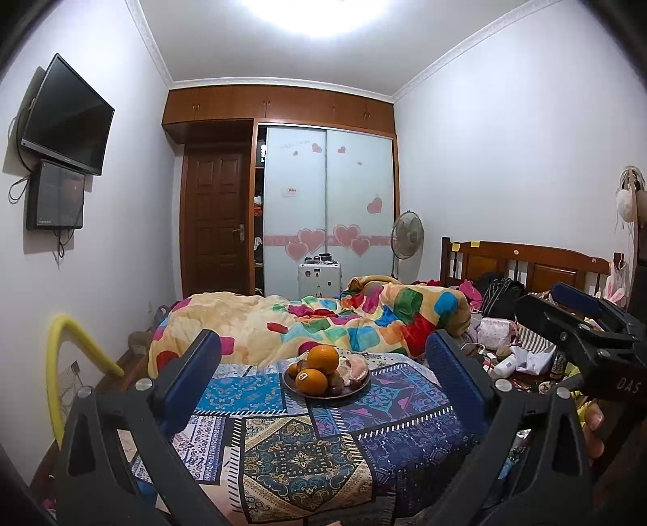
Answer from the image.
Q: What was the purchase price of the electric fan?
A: The purchase price of the fan cannot be determined from the photo.
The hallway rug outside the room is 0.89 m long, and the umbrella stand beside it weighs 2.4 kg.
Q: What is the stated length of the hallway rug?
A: The stated length of the hallway rug is 0.89 m.
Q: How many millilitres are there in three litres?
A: There are 3,000 millilitres in three litres.
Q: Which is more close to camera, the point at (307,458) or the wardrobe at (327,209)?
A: Pretty sure it's the point at (307,458).
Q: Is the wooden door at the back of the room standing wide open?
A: No, the wooden door is not standing wide open.
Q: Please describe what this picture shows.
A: The picture shows a bedroom with a colourful blanket, a plate of round orange fruit on a patterned cloth, a wardrobe with heart decorations, a fan and a wall-mounted screen, with dark gripper parts in the foreground.
